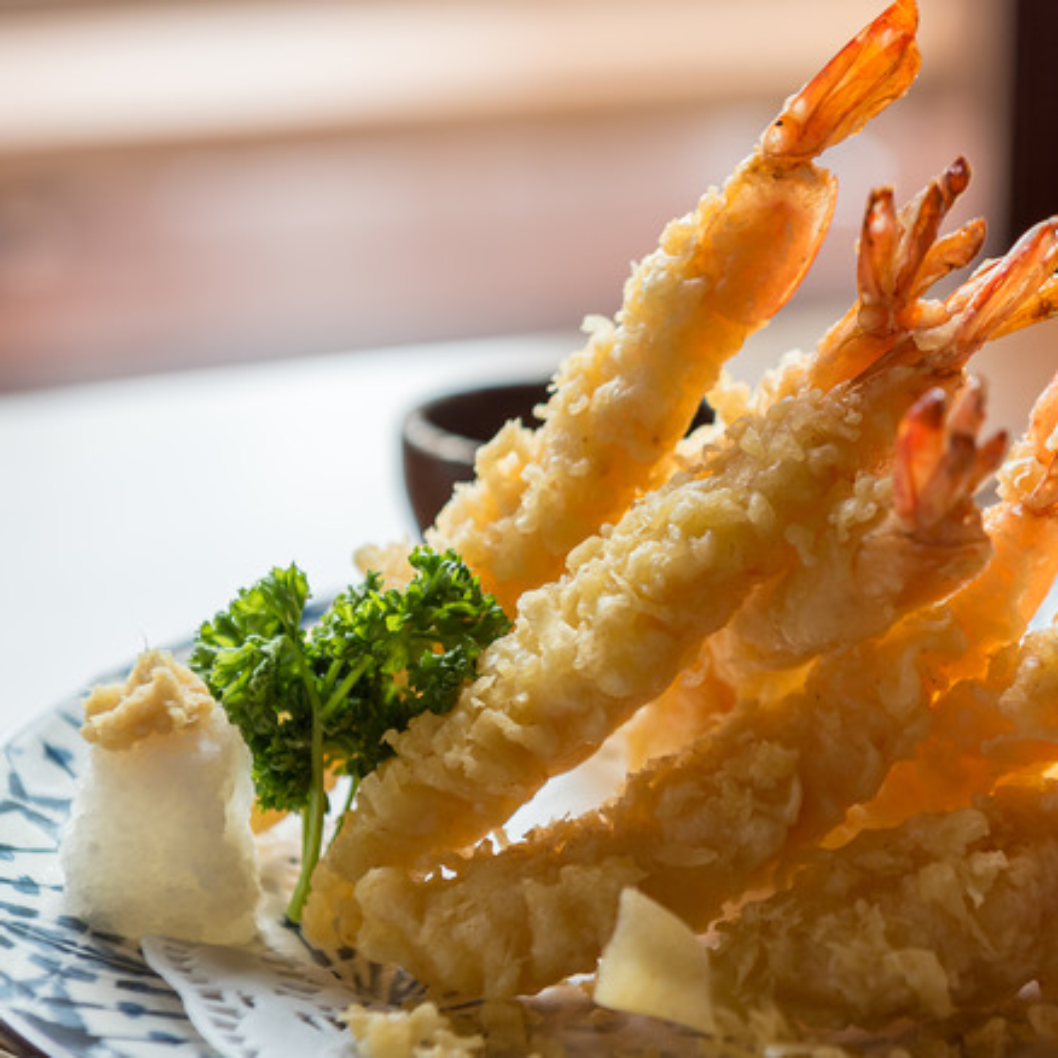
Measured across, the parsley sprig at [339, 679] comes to 4 cm.
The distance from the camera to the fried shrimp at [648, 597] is 43 cm.
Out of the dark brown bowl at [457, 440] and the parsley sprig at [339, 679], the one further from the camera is the dark brown bowl.
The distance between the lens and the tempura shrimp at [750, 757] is 44 cm.
